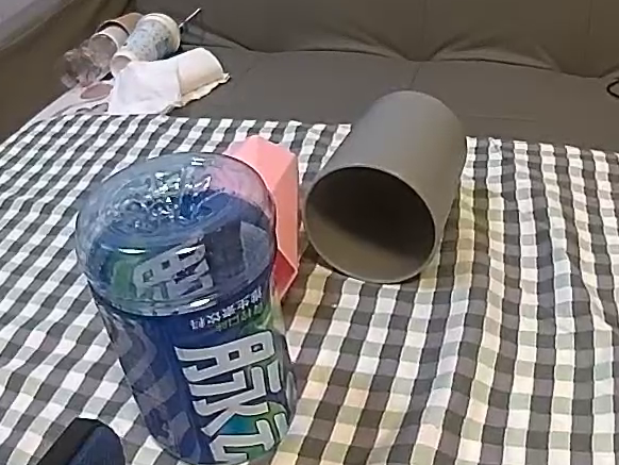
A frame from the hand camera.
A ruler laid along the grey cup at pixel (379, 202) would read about 11.1 centimetres.
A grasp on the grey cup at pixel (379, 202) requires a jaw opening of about 6.4 centimetres.
